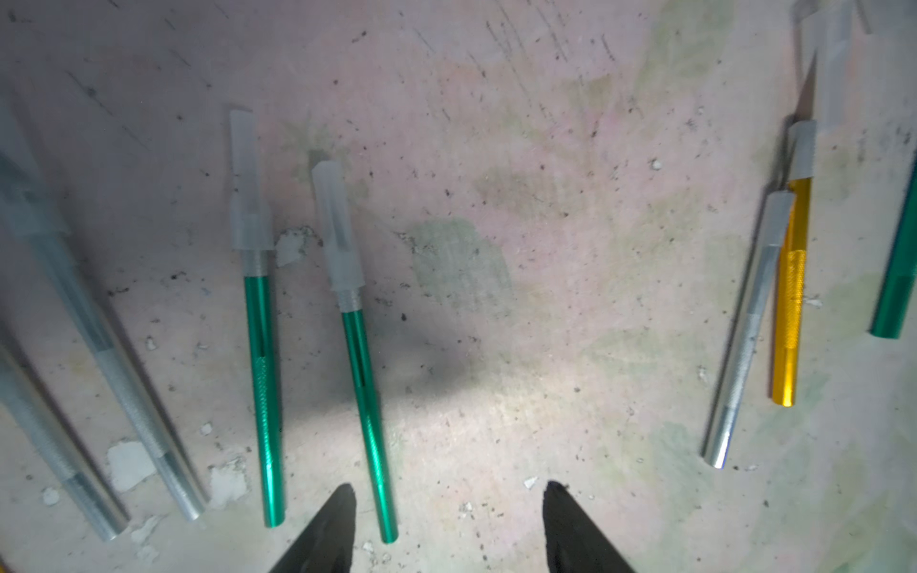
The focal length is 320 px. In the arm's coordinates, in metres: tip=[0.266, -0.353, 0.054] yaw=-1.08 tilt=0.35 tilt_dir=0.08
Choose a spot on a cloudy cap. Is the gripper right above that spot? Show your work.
Cloudy cap: pixel (249, 198)
Going straight down, the gripper lands at: (436, 423)
Offset right in the image ~ -0.060 m
Offset up in the image ~ 0.081 m
Image right, in the arm's axes = (cos(yaw), sin(yaw)) = (cos(-1.08), sin(-1.08)) = (0.471, -0.882)
Image up, in the arm's axes = (-sin(yaw), cos(yaw)) = (0.882, 0.471)
Move = offset right * image right + offset up * image up = -0.060 * (0.471, -0.882) + 0.081 * (0.882, 0.471) = (0.043, 0.091) m
Target = tip + move = (0.266, -0.353) + (0.043, 0.091) = (0.309, -0.262) m
Distance to move = sqrt(0.043**2 + 0.091**2) = 0.101 m
Lined up (within 0.02 m)? 0.101 >= 0.02, so no
